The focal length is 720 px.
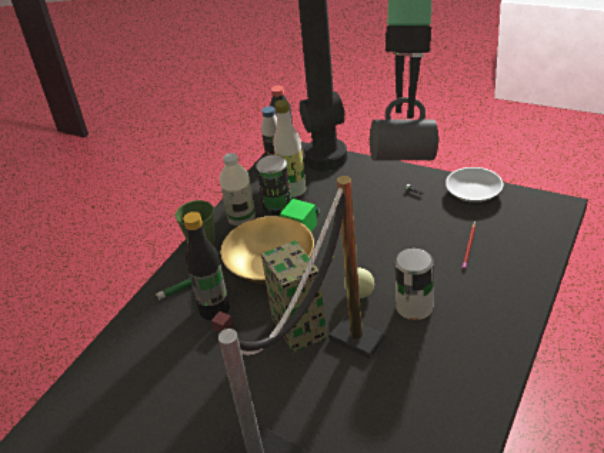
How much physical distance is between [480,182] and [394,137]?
0.50 m

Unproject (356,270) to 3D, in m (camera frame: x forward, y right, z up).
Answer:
(1.188, 0.088, -0.071)

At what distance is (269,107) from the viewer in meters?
1.67

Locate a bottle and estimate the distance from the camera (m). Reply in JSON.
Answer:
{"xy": [289, 147], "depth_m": 1.555}

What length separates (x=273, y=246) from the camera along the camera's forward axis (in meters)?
1.51

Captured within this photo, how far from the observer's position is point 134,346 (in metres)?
1.34

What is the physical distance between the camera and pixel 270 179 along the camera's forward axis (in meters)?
1.53

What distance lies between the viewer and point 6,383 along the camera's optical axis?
7.531ft

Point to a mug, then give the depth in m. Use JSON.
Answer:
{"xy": [403, 136], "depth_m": 1.169}

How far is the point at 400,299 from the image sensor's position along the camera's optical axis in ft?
4.30

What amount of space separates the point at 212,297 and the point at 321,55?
574 mm

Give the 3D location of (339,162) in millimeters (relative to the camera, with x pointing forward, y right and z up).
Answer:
(1697, 87, 152)

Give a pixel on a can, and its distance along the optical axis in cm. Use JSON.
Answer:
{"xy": [273, 183], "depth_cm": 153.7}

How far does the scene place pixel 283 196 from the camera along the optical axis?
1.57 meters

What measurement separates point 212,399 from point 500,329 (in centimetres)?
51.6

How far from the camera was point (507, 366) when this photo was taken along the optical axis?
4.056 feet

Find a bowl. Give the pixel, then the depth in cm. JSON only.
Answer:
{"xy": [259, 240], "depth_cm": 151.6}

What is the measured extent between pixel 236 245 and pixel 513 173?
170.2 cm
